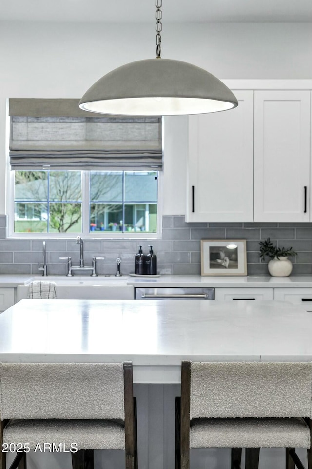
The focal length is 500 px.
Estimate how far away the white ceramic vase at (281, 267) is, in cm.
435.9
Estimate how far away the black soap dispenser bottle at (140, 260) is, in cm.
439.5
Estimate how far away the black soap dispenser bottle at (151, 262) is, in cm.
439.1
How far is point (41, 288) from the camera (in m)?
3.844
